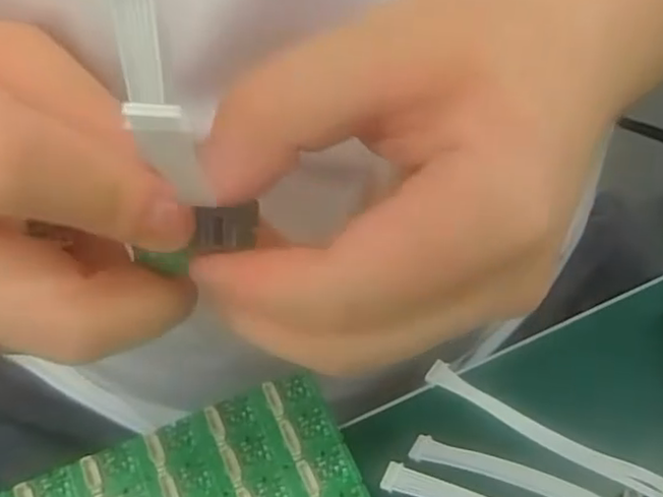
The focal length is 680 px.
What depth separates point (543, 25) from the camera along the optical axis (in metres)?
0.173

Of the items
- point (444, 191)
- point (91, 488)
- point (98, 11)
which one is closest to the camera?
point (444, 191)

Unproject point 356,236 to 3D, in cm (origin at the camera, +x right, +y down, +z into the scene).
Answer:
(0.6, -0.2, 15.3)

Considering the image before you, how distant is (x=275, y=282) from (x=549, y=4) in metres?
0.098

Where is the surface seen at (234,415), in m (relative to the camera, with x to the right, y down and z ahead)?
(-0.033, 0.059, 0.235)

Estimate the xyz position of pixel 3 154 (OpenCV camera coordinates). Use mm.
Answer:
(-59, -16, 136)

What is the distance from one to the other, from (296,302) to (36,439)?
0.275 m

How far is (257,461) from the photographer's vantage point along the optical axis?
0.738ft

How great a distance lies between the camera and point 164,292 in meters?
0.179

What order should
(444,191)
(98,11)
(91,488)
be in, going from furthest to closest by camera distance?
(91,488) > (98,11) > (444,191)

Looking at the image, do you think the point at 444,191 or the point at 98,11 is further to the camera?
the point at 98,11

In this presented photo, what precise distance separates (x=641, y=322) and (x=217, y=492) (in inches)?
7.20

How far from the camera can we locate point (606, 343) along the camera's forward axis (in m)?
0.273

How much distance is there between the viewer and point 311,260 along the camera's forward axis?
15.4 centimetres

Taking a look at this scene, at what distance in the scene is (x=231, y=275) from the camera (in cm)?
16.5

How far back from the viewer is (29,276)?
0.523ft

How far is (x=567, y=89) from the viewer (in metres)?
0.170

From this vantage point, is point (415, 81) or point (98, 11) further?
point (98, 11)

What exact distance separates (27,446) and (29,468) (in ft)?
0.037

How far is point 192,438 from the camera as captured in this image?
0.231 metres

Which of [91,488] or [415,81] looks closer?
[415,81]

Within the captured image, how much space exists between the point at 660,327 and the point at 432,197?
17.0cm
